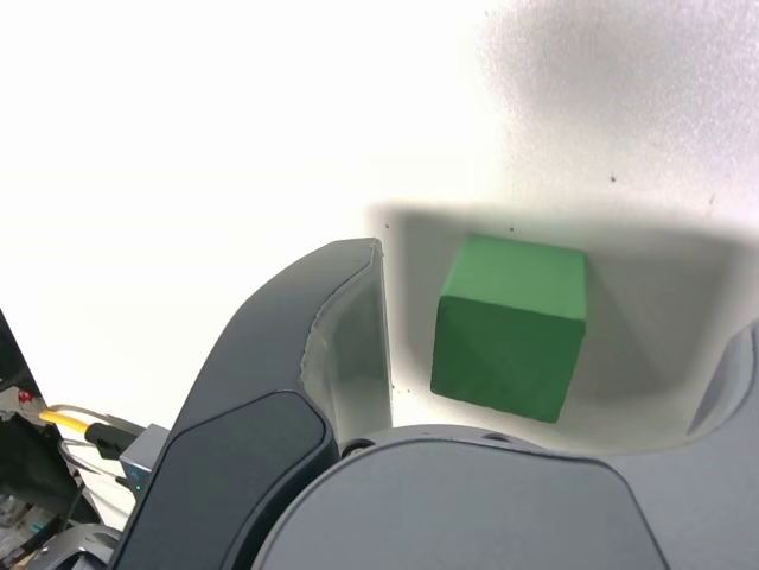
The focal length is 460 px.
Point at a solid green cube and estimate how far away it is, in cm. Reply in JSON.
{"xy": [512, 314], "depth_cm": 12.3}
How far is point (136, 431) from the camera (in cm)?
32.4
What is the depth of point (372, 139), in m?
0.16
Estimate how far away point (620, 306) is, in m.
0.16
